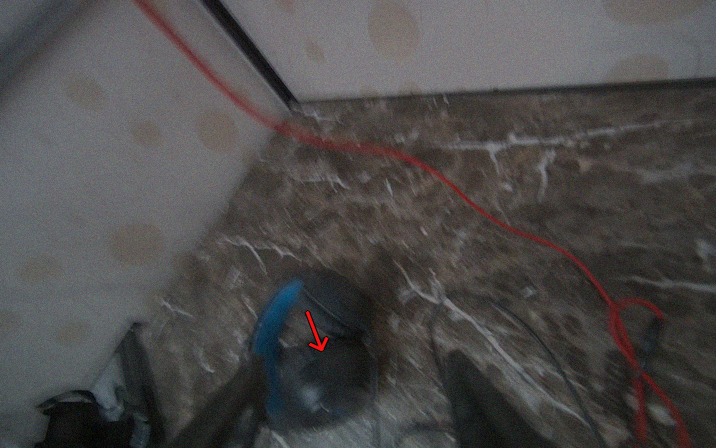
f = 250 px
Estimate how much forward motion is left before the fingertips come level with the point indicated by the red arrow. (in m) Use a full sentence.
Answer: Ignoring sideways offset, the point indicated by the red arrow is ahead of the fingertips along the approach axis by 0.105 meters.
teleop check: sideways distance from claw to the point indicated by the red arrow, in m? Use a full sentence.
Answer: The side offset from the fingertips to the point indicated by the red arrow works out to 0.033 meters to the left.
